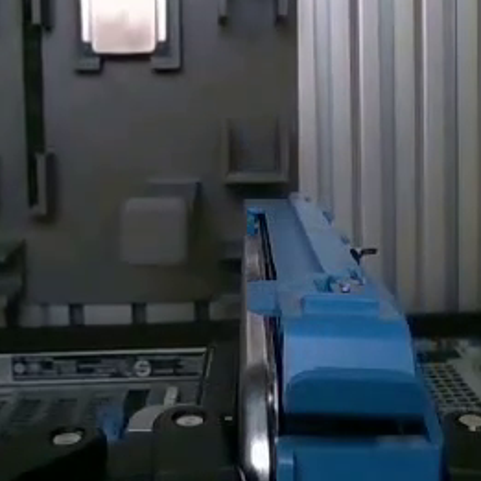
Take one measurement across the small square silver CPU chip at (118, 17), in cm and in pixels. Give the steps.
Physical span ~ 4.8 cm
Opposite edges: (82, 17), (164, 17)
Span in pixels = 164 - 82 = 82 px
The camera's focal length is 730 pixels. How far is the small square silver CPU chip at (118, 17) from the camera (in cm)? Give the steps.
Depth = focal length * physical span / span in pixels = 730 * 4.8 / 82 = 42.7 cm
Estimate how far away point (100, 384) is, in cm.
43.4
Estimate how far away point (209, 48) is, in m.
0.437
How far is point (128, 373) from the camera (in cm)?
43.8
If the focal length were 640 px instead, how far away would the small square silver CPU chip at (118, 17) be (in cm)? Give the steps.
Depth = focal length * physical span / span in pixels = 640 * 4.8 / 82 = 37.5 cm
